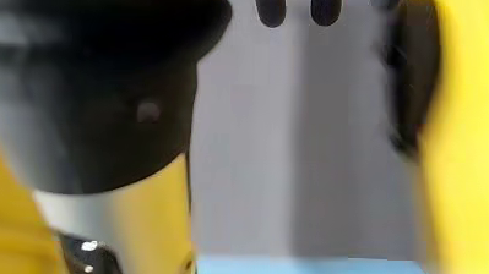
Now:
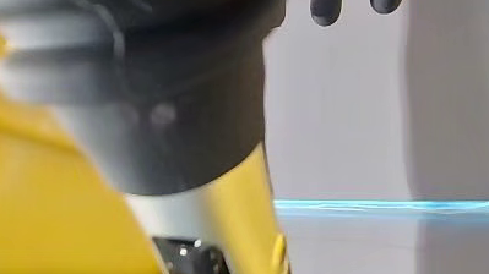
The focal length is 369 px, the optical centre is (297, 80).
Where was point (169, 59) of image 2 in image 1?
on the gripper
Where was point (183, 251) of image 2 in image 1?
on the gripper
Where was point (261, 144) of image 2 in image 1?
on the gripper
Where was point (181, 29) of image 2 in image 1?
on the gripper
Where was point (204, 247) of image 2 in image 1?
on the gripper
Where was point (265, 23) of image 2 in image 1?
on the gripper
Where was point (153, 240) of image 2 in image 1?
on the gripper
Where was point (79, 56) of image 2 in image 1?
on the gripper
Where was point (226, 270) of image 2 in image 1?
on the gripper
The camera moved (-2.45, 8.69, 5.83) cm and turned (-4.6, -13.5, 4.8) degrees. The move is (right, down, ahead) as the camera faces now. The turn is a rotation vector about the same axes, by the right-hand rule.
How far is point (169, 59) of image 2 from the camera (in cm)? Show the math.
Same point in image 1: it moves with the camera, so can't triangulate
Estimated depth ≈ 5.7 cm
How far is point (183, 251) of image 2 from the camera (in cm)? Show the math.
Same point in image 1: it moves with the camera, so can't triangulate
Estimated depth ≈ 8.0 cm
